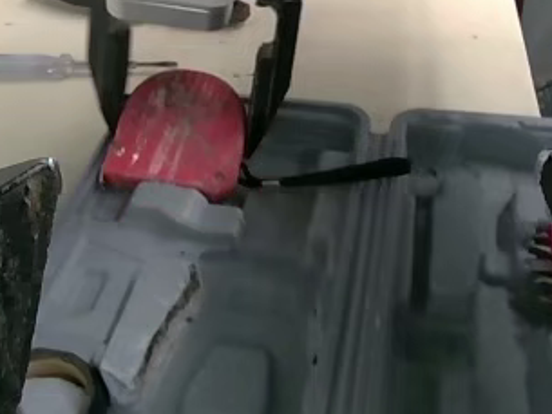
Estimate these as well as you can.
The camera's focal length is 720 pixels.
Query: I want a half-size crop that excludes the tape measure. Which half do I discard, left or right?
Result: left
Query: The tape measure gets reached by a sideways scan starting at the image centre if the scan goes which way, right or left?
Result: left
